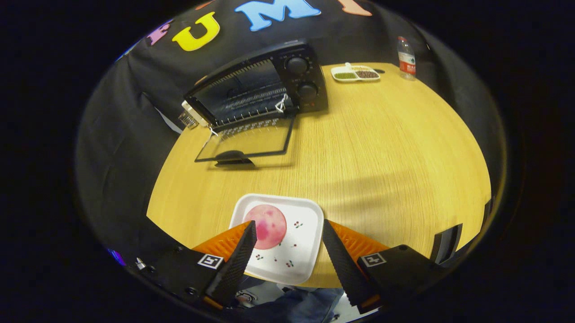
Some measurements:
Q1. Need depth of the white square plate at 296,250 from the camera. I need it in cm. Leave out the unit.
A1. 17.2

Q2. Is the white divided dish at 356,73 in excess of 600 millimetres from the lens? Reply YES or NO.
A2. NO

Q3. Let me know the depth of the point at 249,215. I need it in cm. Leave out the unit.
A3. 22.4

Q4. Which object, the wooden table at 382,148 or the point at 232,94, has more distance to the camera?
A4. point at 232,94

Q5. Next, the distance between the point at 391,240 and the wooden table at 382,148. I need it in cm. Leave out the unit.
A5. 17.7

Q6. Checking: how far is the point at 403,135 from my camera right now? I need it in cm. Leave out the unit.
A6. 21.4

